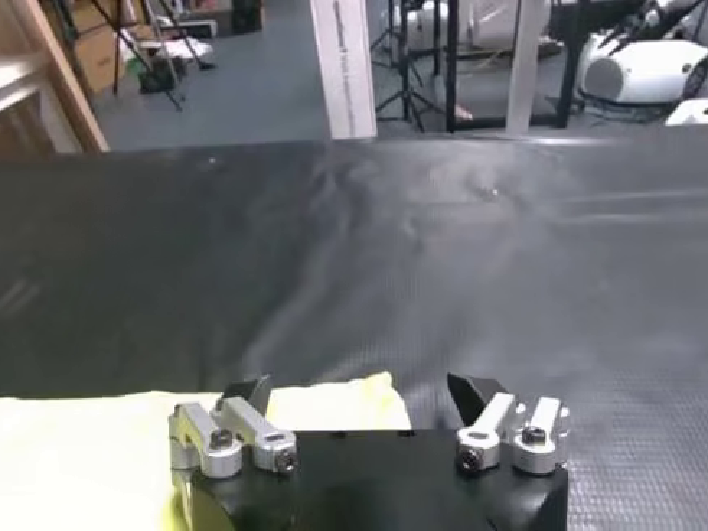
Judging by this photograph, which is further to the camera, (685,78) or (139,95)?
(139,95)

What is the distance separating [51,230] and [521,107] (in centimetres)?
125.1

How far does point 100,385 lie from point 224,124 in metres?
2.764

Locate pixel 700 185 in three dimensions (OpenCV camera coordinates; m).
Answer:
(0.271, -0.063, 0.379)

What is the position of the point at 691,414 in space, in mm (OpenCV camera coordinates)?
(162, 72, 230)

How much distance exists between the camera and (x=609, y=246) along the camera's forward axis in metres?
0.333

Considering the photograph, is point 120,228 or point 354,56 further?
point 354,56

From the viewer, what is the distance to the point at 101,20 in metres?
3.682

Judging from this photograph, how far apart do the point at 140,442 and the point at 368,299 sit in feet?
0.514

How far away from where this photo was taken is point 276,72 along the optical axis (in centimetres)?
352.2

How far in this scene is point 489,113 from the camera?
8.452 ft

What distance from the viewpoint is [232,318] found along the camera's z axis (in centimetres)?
31.2

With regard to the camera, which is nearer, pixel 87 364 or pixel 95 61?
pixel 87 364

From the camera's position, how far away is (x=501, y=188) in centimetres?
40.3

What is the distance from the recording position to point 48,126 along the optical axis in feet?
3.733

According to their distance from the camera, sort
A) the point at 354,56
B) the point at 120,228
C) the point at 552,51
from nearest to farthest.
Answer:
1. the point at 120,228
2. the point at 354,56
3. the point at 552,51

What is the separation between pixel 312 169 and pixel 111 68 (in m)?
4.030

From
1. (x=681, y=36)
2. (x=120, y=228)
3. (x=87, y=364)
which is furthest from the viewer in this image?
(x=681, y=36)

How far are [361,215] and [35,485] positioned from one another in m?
0.277

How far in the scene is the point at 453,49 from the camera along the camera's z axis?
2042 millimetres

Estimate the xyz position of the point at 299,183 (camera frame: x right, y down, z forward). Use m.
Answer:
(-0.052, -0.076, 0.443)

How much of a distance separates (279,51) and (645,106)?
110.93 inches

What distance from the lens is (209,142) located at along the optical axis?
8.647 ft
